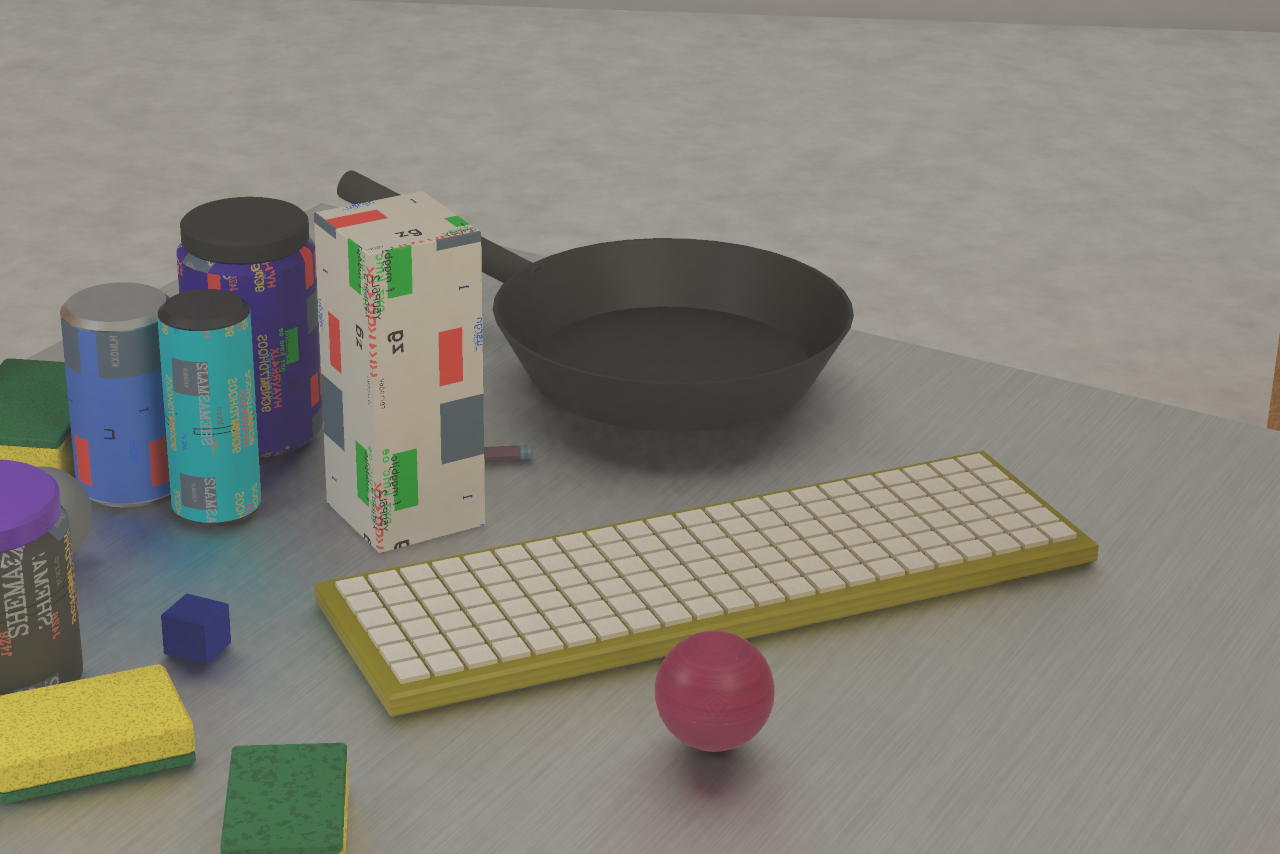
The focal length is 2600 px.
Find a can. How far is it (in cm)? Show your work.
Location: (210, 406)
Opposite edges: (202, 289), (219, 525)
Apparent size = sqrt((219 - 202)^2 + (525 - 289)^2) = 237 px
Real size ≈ 14.0 cm
Distance from the camera = focal length * real size / apparent size = 2600 * 14.0 / 237 = 153.6 cm
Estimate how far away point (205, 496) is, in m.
1.525
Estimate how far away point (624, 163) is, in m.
3.880
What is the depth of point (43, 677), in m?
1.342
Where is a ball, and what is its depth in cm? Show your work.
Location: (714, 691)
Opposite edges: (715, 631), (715, 751)
Apparent size = 751 - 631 = 120 px
Real size ≈ 6.0 cm
Distance from the camera = focal length * real size / apparent size = 2600 * 6.0 / 120 = 130.0 cm
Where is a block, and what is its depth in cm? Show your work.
Location: (196, 629)
Opposite edges: (161, 620), (230, 637)
Apparent size = sqrt((230 - 161)^2 + (637 - 620)^2) = 71 px
Real size ≈ 3.8 cm
Distance from the camera = focal length * real size / apparent size = 2600 * 3.8 / 71 = 139.2 cm
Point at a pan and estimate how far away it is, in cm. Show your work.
Location: (662, 326)
Opposite edges: (503, 333), (844, 336)
Apparent size = sqrt((844 - 503)^2 + (336 - 333)^2) = 341 px
Real size ≈ 22.6 cm
Distance from the camera = focal length * real size / apparent size = 2600 * 22.6 / 341 = 172.3 cm
